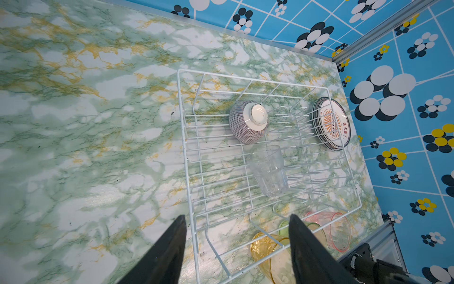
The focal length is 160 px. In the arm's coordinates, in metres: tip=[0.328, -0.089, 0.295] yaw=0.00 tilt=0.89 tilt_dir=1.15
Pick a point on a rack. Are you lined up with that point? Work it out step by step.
Rack: pixel (230, 207)
Spot straight below the gripper: (174, 199)
Error right in the picture ≈ 0.133 m
Error up in the picture ≈ -0.022 m
Picture right, in the arm's axes = (cos(yaw), sin(yaw)) = (cos(0.00), sin(0.00)) = (1.000, 0.000)
Picture up, in the arm's axes = (-sin(yaw), cos(yaw)) = (0.000, 1.000)
Move = error right × picture right + error up × picture up = 0.133 × (1.000, 0.000) + (-0.022) × (0.000, 1.000) = (0.133, -0.022) m
New position = tip + move = (0.328, -0.089) + (0.133, -0.022) = (0.461, -0.111) m
Length of the move = √(0.133² + (-0.022)²) = 0.135 m
Lined up (within 0.02 m)? 0.135 ≥ 0.02, so no
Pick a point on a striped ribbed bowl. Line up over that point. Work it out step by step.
Striped ribbed bowl: pixel (248, 115)
Spot straight below the gripper: (174, 199)
Error right in the picture ≈ 0.140 m
Error up in the picture ≈ 0.173 m
Picture right, in the arm's axes = (cos(yaw), sin(yaw)) = (cos(0.00), sin(0.00)) = (1.000, 0.000)
Picture up, in the arm's axes = (-sin(yaw), cos(yaw)) = (0.000, 1.000)
Move = error right × picture right + error up × picture up = 0.140 × (1.000, 0.000) + 0.173 × (0.000, 1.000) = (0.140, 0.173) m
New position = tip + move = (0.328, -0.089) + (0.140, 0.173) = (0.468, 0.084) m
Length of the move = √(0.140² + 0.173²) = 0.223 m
Lined up to begin with (within 0.02 m)? 0.223 ≥ 0.02, so no
